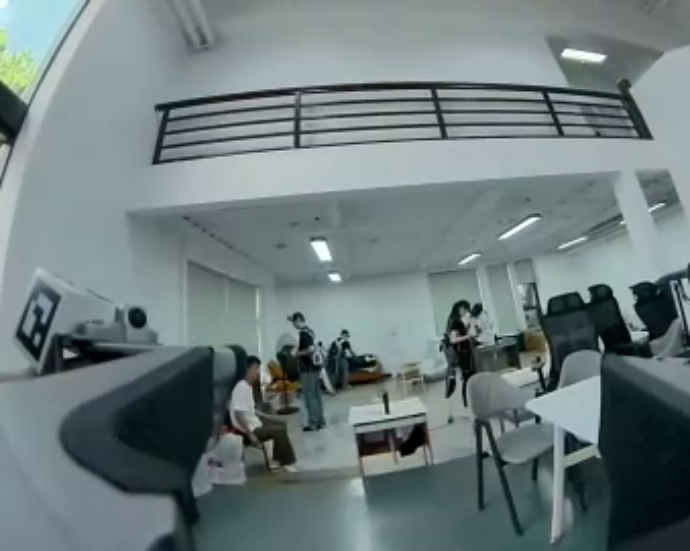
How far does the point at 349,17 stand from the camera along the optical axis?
3.19 meters

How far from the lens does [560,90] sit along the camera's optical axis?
2847 millimetres

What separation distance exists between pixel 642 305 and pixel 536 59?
3.55 m

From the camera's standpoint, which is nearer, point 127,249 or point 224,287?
point 127,249

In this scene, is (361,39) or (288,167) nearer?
(288,167)

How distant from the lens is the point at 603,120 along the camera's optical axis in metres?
3.03

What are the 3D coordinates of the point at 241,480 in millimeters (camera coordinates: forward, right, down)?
(2540, -936, 1805)

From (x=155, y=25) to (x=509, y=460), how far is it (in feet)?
16.61

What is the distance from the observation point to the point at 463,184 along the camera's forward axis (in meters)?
2.67

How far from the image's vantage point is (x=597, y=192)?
11.900 ft

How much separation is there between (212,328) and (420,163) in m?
3.76

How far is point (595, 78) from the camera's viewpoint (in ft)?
13.91

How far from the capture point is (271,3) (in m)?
3.21

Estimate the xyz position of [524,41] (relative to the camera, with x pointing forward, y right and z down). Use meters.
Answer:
(3.088, 2.493, -3.291)

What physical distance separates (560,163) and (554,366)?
2.08 metres

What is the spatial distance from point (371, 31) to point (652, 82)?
3933mm

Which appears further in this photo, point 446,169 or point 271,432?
point 271,432

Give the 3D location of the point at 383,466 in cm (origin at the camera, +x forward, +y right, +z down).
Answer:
(255.4, 28.4, 167.8)

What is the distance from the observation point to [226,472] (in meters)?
2.49

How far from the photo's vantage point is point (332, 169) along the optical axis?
2.68 metres

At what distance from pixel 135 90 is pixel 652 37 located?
8318 millimetres
